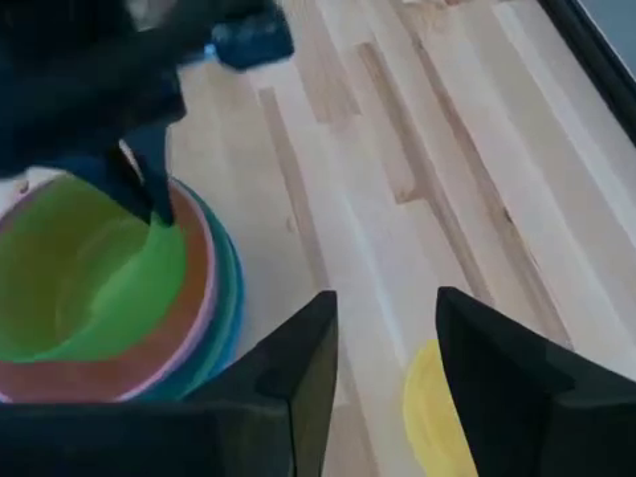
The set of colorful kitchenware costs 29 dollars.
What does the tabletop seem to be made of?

It seems to be made of wood.

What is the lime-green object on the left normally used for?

It is normally used for holding food.

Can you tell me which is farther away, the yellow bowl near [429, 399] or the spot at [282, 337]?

the yellow bowl near [429, 399]

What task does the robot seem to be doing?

Stacking or unstacking bowls

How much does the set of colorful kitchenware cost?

29 dollars

